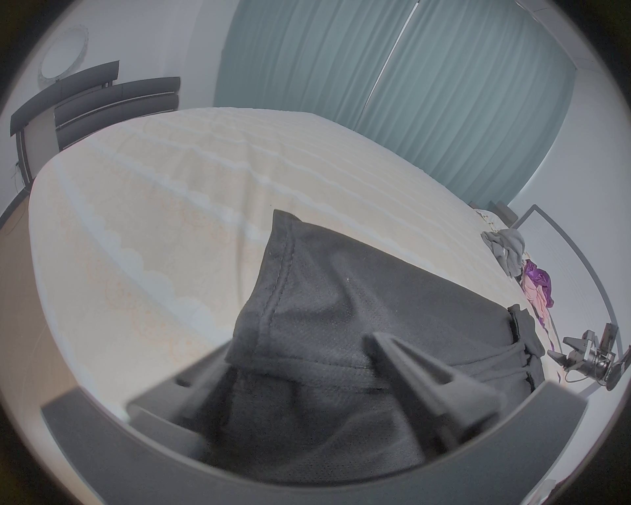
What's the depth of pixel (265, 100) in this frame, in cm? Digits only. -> 136.0
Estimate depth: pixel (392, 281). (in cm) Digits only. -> 15.3
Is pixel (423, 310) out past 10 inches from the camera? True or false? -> false
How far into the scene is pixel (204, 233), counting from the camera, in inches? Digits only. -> 4.3
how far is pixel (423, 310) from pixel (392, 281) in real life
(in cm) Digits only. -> 4.4
